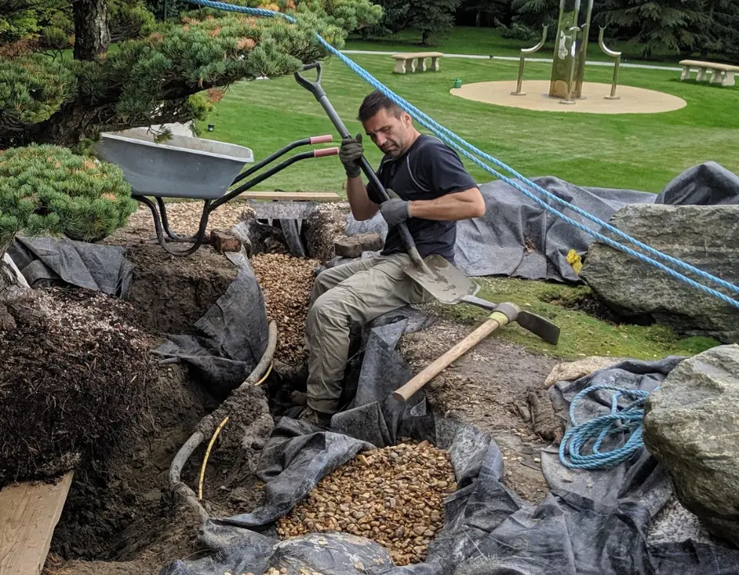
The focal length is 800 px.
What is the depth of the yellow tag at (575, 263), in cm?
552.3
